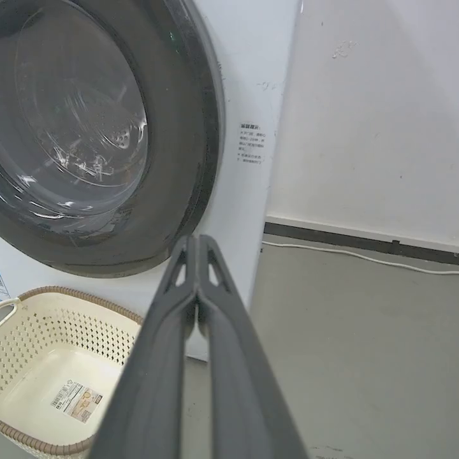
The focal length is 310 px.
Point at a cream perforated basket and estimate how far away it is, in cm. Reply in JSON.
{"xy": [30, 377], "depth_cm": 61.3}
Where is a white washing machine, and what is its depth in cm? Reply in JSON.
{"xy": [93, 104], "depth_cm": 44.9}
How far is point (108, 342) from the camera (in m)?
0.623
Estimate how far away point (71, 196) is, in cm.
54.2
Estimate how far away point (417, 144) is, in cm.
78.9
